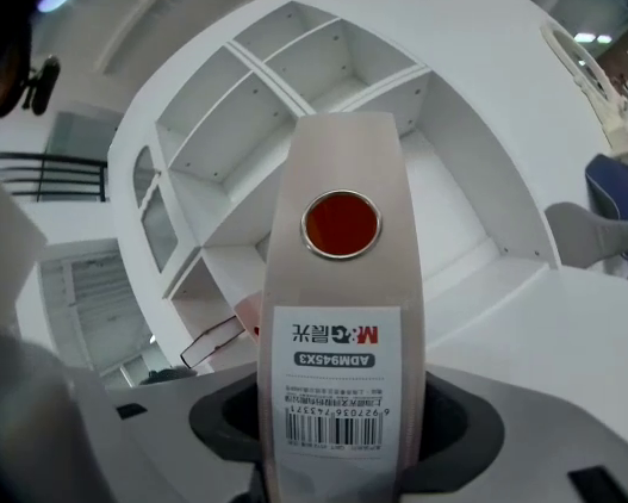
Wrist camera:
The camera's distance to the spot at pixel (315, 266) comes out to 82mm.
Between the spot at pixel (209, 295) and the spot at pixel (350, 159), the one lying at greater depth is the spot at pixel (209, 295).
Comparing how far the spot at pixel (391, 178) and the spot at pixel (348, 395) are from the camera, the farther is the spot at pixel (391, 178).
The range from the camera to the spot at pixel (440, 334) is 317mm.
The camera is separated from the spot at pixel (362, 323) by 68mm.
